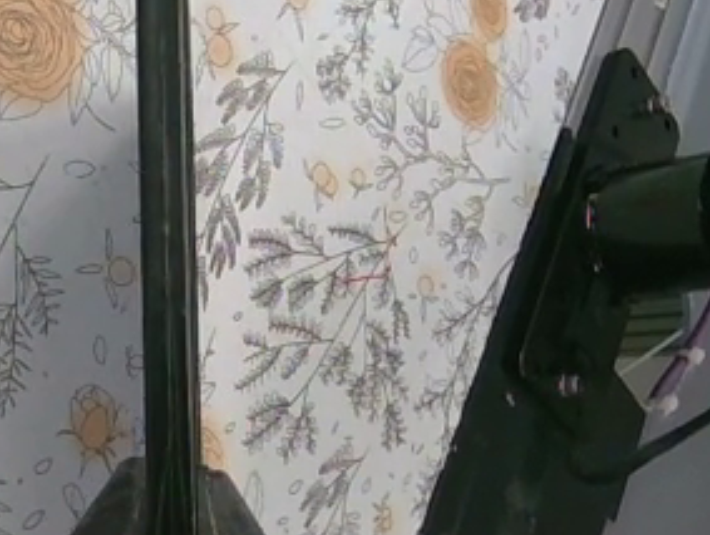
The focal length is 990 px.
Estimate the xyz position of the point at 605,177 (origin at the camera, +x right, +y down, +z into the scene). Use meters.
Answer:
(0.115, -0.041, 0.494)

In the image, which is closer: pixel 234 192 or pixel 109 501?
pixel 109 501

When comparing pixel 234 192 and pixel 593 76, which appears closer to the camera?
pixel 234 192

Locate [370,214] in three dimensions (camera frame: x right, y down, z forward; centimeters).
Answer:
(0.5, -2.0, 38.8)

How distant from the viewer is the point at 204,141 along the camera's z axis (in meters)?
0.330

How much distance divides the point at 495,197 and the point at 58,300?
0.751ft

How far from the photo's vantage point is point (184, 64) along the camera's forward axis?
0.110 m

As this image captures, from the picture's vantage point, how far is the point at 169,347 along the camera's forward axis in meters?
0.104

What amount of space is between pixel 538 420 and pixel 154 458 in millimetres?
373

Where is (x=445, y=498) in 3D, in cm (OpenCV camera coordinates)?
(3.6, 9.4, 40.4)

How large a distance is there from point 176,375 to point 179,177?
2.2 centimetres

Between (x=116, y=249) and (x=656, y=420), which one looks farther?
(x=656, y=420)

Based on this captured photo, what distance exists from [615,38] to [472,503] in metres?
0.263

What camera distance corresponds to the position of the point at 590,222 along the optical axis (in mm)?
488

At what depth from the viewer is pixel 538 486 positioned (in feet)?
1.485

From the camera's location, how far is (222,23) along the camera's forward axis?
0.343 meters

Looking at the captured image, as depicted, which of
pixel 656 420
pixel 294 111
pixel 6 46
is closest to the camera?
pixel 6 46

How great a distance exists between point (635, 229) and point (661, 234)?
1.2 cm

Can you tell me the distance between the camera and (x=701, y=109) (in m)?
0.613

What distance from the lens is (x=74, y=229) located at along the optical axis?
287 millimetres

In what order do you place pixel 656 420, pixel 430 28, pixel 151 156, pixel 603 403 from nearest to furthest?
pixel 151 156 → pixel 430 28 → pixel 603 403 → pixel 656 420

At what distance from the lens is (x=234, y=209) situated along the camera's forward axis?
0.337 m

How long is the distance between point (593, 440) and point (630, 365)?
0.172 feet
